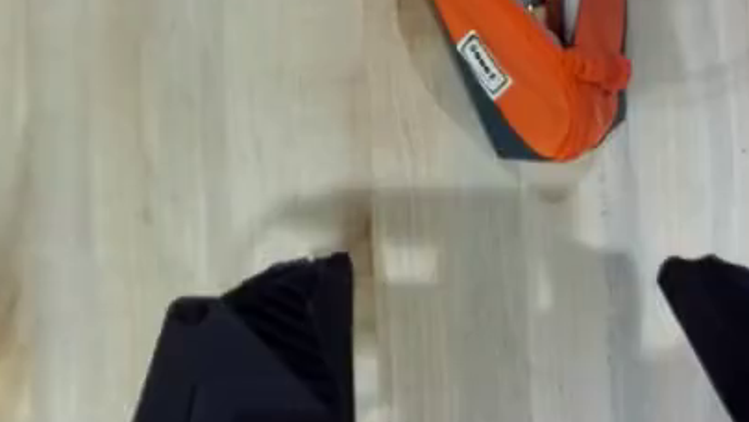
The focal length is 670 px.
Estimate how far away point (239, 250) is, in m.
0.43
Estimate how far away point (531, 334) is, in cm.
40.3
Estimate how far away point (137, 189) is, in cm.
43.8
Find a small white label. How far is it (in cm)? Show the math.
Pixel: (494, 78)
Edge pixels: (463, 38), (503, 92)
Apparent span = √((503 − 463)² + (92 − 38)²) = 67 px
True span ≈ 3.7 cm
Depth = focal length × true span / apparent span = 670 × 3.7 / 67 = 37.0 cm
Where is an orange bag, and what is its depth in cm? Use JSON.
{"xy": [548, 91], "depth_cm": 34.1}
